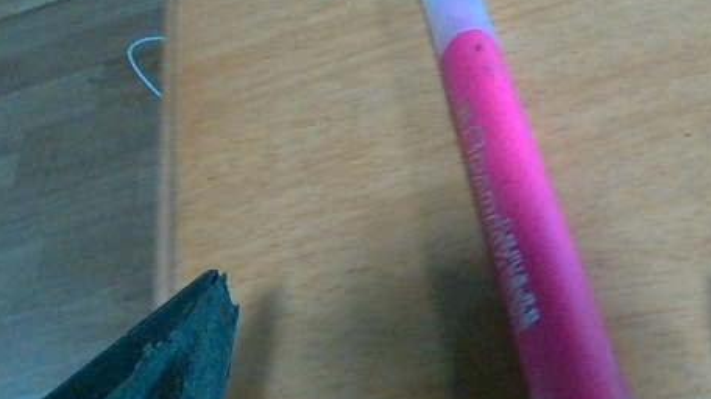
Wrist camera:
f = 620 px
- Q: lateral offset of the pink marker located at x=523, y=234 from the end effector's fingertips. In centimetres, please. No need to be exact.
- 1 centimetre to the right
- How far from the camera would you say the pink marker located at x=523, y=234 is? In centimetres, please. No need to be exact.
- 12 centimetres
